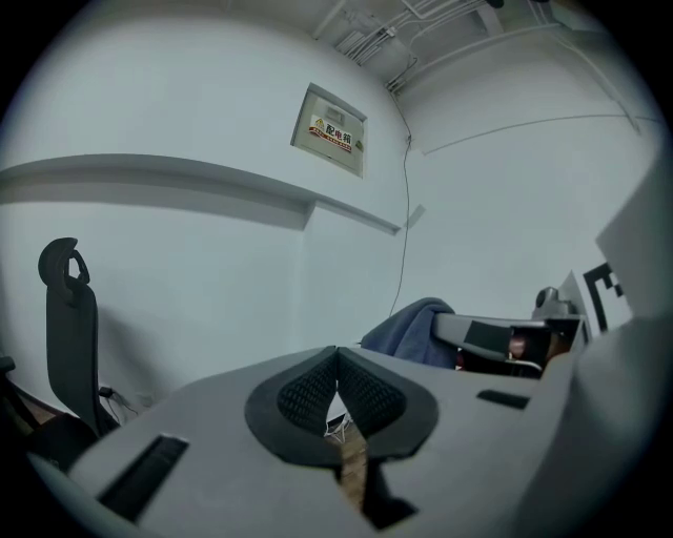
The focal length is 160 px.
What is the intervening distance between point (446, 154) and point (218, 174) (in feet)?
4.598

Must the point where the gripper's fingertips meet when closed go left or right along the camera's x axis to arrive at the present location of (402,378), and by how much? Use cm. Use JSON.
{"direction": "right", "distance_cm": 2.4}

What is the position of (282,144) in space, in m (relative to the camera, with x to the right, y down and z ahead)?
(-0.236, -0.549, 0.572)

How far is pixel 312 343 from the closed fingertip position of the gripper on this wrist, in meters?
0.777

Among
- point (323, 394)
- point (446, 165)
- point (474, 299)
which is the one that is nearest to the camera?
point (323, 394)

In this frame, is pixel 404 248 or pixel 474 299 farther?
pixel 404 248

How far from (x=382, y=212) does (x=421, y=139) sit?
0.842 m

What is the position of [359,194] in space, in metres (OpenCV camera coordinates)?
(0.128, -0.411, 0.824)

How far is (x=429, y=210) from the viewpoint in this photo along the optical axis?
3.205 ft

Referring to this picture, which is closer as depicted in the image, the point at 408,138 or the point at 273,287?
the point at 273,287

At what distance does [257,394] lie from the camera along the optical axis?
0.050 m

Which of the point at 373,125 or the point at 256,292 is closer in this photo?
the point at 256,292

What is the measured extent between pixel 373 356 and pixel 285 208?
82.0 cm

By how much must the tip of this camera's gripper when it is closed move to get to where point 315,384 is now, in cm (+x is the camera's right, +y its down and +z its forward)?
(-1.9, 1.2, -3.1)

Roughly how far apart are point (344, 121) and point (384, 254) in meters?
0.932

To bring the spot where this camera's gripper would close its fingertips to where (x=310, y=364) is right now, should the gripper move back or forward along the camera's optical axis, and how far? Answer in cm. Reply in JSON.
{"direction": "back", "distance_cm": 2.8}

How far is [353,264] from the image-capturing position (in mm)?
908

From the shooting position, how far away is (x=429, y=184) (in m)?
0.973

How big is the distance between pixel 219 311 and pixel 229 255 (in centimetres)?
26.3

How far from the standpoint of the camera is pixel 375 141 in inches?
35.16

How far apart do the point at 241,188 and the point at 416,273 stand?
1.156 meters

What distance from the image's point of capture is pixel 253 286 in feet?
2.323

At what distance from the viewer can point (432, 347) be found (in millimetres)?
127

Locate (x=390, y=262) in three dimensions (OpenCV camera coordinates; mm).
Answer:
(391, -49, 1099)

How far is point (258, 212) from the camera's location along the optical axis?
695 millimetres

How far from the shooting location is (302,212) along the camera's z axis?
0.819 m

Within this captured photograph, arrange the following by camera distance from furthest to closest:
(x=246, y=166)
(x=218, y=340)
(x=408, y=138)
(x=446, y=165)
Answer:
(x=408, y=138) → (x=446, y=165) → (x=218, y=340) → (x=246, y=166)
